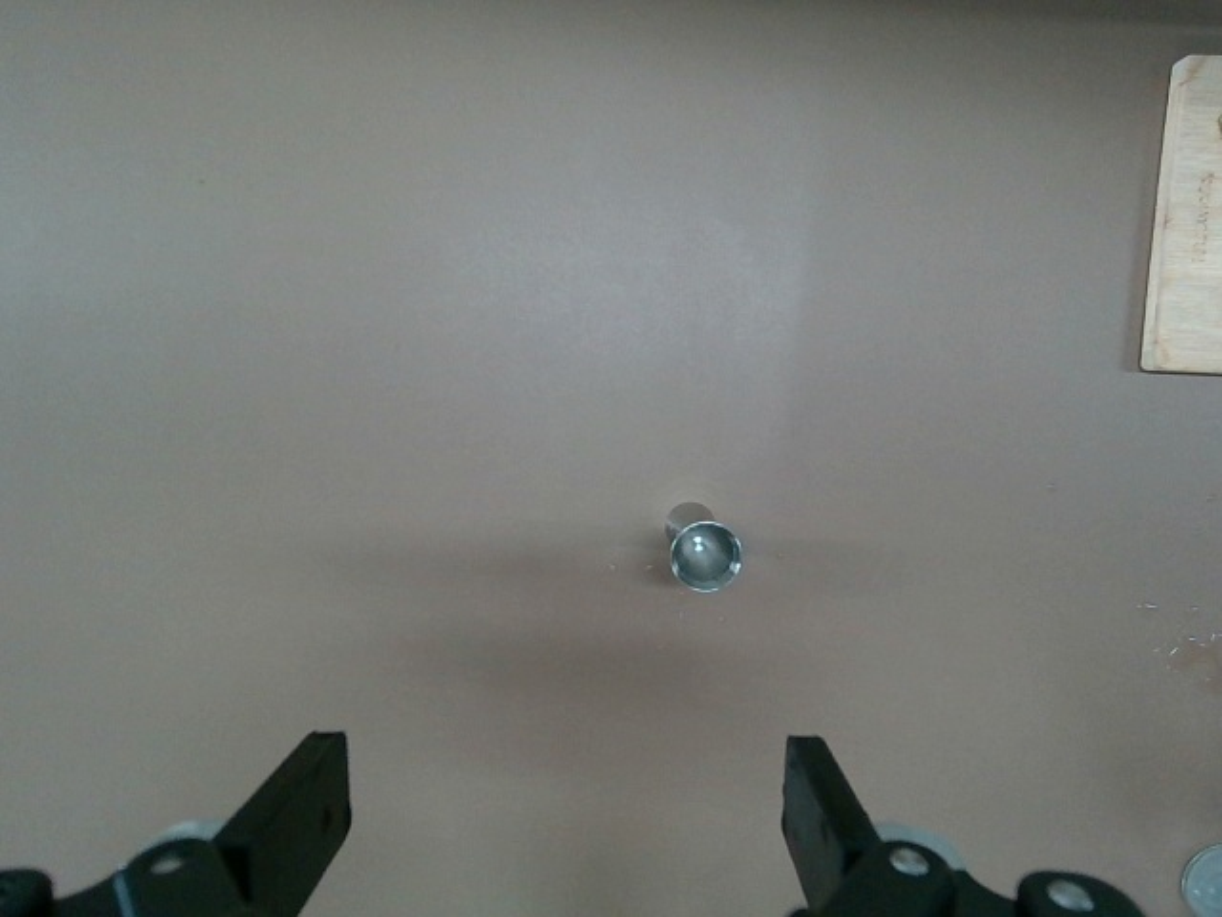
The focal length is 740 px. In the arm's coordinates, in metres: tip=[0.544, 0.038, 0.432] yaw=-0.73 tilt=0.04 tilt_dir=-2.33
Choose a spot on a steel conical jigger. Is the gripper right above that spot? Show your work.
Steel conical jigger: at (707, 553)
Spot straight below the gripper: (606, 473)
Error right in the picture ≈ 0.079 m
Error up in the picture ≈ -0.062 m
Picture right, in the arm's axes = (cos(yaw), sin(yaw)) = (cos(-0.73), sin(-0.73)) = (0.745, -0.667)
Picture up, in the arm's axes = (-sin(yaw), cos(yaw)) = (0.667, 0.745)
Move = error right * picture right + error up * picture up = 0.079 * (0.745, -0.667) + (-0.062) * (0.667, 0.745) = (0.018, -0.099) m
Target = tip + move = (0.544, 0.038) + (0.018, -0.099) = (0.562, -0.061) m
Distance to move = sqrt(0.018^2 + (-0.099)^2) = 0.101 m
Lined up (within 0.02 m)? 0.101 >= 0.02, so no
